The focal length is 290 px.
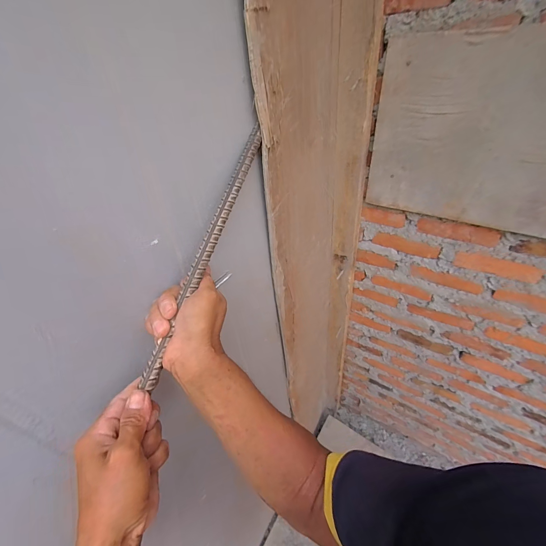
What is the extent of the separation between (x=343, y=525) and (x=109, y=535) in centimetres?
19.2

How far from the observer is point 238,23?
308 mm

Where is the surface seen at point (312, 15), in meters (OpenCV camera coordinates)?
(0.057, -0.367, 0.406)

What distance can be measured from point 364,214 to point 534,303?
1.268 feet

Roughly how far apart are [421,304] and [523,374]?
0.909 ft

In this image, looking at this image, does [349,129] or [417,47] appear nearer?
[417,47]

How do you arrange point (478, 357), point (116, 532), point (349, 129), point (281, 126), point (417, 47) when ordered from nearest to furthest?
1. point (116, 532)
2. point (281, 126)
3. point (417, 47)
4. point (349, 129)
5. point (478, 357)

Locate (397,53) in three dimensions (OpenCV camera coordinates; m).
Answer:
(0.204, -0.360, 0.469)

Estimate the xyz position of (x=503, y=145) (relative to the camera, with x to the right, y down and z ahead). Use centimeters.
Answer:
(36.5, -20.3, 45.2)

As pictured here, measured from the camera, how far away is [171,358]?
28.4cm

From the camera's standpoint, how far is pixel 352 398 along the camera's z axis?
1219mm

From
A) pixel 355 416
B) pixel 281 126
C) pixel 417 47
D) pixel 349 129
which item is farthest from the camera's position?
pixel 355 416

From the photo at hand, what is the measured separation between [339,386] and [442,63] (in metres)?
1.07

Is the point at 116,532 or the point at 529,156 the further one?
the point at 529,156

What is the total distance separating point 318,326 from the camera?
0.86m

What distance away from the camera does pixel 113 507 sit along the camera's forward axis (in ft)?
0.71

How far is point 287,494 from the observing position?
0.30m

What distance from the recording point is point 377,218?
0.67 metres

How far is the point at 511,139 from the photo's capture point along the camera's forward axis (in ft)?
1.45

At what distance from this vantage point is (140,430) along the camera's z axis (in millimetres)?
258

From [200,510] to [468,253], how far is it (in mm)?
1182

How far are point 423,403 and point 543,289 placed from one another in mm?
579

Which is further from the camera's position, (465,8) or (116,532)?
(465,8)
